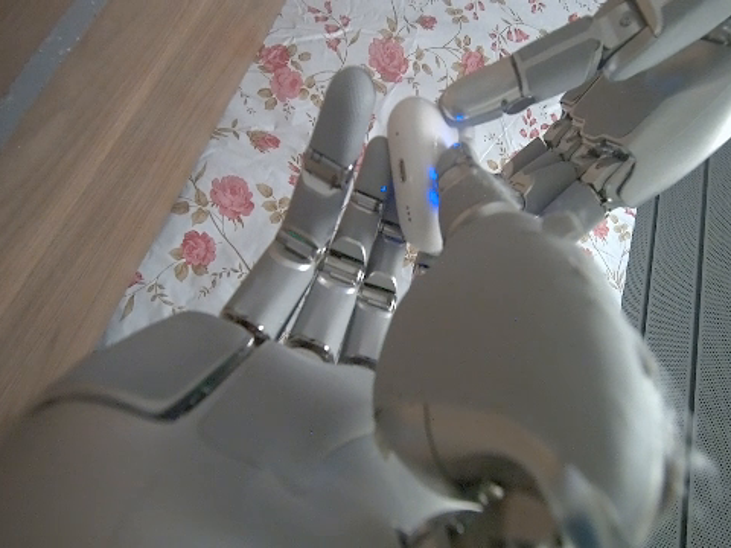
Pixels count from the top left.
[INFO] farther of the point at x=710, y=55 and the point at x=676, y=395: The point at x=676, y=395
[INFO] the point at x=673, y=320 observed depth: 115.2 cm
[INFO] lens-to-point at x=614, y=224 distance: 71.7 cm
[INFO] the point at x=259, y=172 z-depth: 55.7 cm
